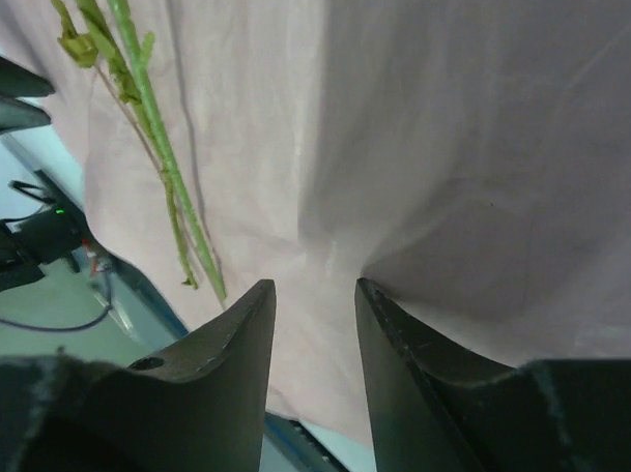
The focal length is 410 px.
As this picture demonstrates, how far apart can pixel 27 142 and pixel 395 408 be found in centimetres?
61.6

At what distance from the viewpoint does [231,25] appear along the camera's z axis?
129mm

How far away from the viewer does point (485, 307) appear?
0.392 ft

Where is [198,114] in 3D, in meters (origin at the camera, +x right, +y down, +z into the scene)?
(-0.048, -0.051, 0.168)

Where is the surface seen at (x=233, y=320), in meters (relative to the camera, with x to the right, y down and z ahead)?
(-0.020, 0.021, 0.102)

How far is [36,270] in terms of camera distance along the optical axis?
0.500m

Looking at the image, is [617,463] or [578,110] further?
[578,110]

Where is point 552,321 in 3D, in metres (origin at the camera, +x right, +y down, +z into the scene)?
(0.063, 0.022, 0.106)

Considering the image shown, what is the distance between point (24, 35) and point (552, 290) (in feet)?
1.151

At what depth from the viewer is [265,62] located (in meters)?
0.126

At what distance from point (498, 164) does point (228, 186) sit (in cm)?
11.9

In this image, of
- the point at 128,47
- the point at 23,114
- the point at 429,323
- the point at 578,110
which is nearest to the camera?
the point at 578,110

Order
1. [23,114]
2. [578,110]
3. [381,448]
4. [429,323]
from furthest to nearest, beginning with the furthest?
[23,114]
[429,323]
[381,448]
[578,110]

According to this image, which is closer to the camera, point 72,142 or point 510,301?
point 510,301

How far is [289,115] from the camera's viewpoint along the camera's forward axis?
0.132 meters

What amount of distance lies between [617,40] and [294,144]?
91 mm

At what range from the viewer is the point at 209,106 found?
16.0 cm

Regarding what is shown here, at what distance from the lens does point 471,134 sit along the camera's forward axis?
94 mm

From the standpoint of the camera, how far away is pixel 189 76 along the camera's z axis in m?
0.159

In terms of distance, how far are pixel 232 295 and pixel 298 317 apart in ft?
0.220

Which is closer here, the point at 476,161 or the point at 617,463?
the point at 617,463

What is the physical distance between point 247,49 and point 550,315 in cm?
11.9

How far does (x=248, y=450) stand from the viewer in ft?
0.296
